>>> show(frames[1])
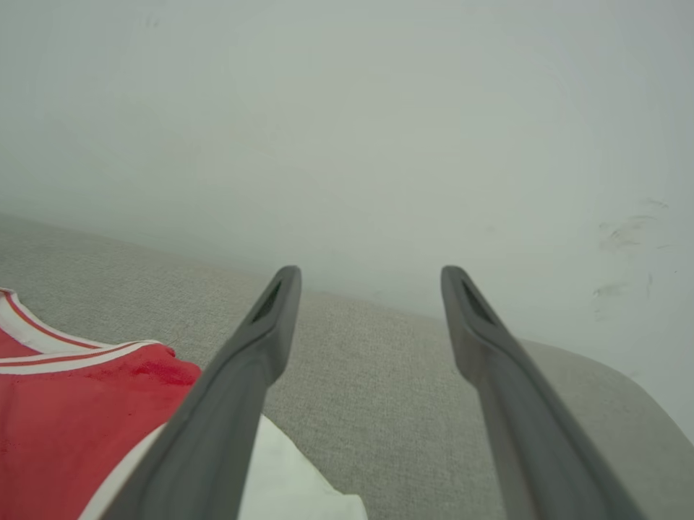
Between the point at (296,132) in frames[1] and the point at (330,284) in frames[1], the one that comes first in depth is the point at (296,132) in frames[1].
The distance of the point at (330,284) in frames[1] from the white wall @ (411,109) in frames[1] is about 31 cm.
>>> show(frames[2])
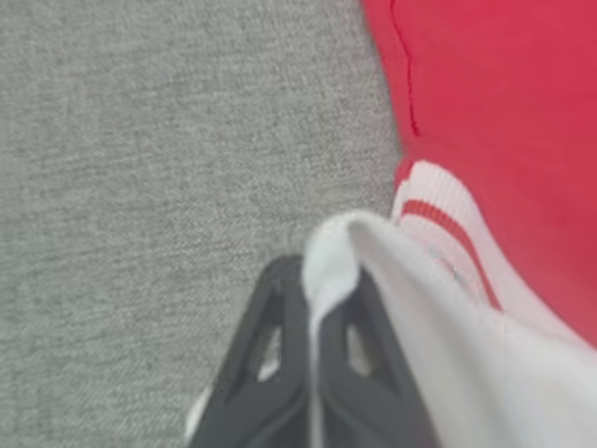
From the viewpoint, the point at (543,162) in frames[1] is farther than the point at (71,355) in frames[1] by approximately 23 cm.
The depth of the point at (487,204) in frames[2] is 16 cm.
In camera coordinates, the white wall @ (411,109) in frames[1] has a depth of 48 cm.
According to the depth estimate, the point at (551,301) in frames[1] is 55 cm from the camera.
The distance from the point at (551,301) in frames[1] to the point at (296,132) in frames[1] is 48 cm.
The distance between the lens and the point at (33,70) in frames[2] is 18 cm.
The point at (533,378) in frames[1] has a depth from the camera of 7 cm.
